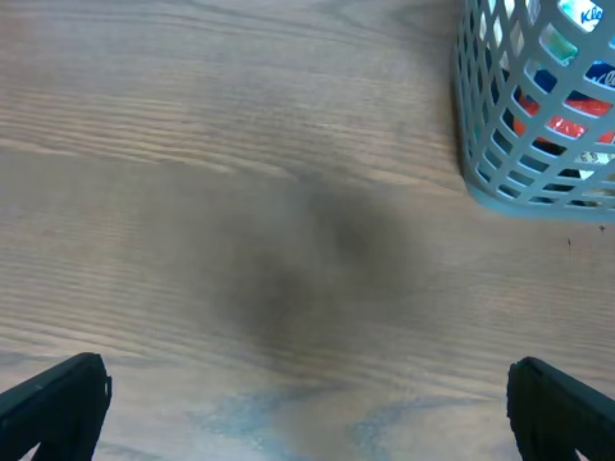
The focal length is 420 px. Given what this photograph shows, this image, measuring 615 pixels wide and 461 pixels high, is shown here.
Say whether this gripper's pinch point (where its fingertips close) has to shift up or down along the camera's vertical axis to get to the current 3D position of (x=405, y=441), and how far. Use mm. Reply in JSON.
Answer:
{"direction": "down", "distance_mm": 124}

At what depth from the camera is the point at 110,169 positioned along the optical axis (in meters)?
0.408

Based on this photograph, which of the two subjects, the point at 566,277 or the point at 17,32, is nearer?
the point at 566,277

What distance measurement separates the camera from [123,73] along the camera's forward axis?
463mm

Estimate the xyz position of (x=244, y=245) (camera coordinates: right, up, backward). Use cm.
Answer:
(-5.7, -1.3, -37.6)

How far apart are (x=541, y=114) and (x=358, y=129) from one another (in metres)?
0.202

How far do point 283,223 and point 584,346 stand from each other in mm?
276

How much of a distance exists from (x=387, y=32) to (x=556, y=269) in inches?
12.94

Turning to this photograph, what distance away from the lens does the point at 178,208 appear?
1.281ft

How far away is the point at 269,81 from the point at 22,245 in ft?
0.965

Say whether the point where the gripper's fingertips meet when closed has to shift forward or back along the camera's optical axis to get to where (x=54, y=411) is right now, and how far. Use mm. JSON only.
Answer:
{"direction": "back", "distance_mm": 19}

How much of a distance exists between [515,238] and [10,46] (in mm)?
589

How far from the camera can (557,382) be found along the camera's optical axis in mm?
79

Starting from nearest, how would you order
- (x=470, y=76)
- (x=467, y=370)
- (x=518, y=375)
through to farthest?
1. (x=518, y=375)
2. (x=467, y=370)
3. (x=470, y=76)

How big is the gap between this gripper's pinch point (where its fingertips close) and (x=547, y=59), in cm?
23.0

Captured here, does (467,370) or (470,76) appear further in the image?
(470,76)

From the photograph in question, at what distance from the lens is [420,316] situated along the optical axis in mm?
351

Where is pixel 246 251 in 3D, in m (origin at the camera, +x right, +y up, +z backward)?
(-0.055, -0.019, -0.373)

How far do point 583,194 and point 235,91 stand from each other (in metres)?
0.349

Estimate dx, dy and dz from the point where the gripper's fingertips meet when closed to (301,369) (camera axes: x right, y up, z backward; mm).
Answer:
(-4, -77, -236)

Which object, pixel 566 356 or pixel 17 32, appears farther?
pixel 17 32

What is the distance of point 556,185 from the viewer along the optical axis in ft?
1.103

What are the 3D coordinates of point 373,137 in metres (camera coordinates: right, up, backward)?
(0.068, 0.096, -0.431)

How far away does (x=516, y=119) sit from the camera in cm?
29.1

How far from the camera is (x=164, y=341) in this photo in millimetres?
338

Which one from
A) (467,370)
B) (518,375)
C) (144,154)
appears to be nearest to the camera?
(518,375)

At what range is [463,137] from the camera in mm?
403
